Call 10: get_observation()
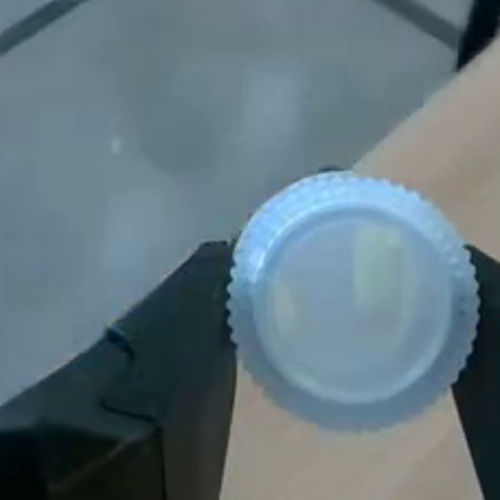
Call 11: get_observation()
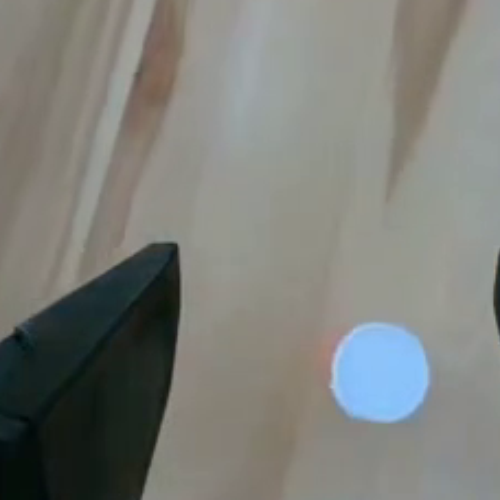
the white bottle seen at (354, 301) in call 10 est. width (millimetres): 31
